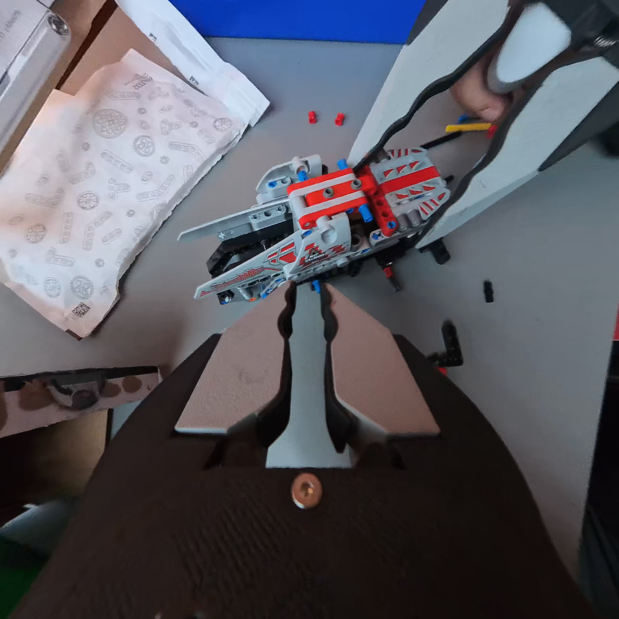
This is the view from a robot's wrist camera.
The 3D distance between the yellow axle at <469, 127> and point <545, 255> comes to 5.3 in.
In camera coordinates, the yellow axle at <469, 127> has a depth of 9.4 in.
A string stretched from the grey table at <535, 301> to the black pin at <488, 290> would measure 1.5 in.
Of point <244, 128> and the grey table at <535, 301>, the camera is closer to the grey table at <535, 301>.
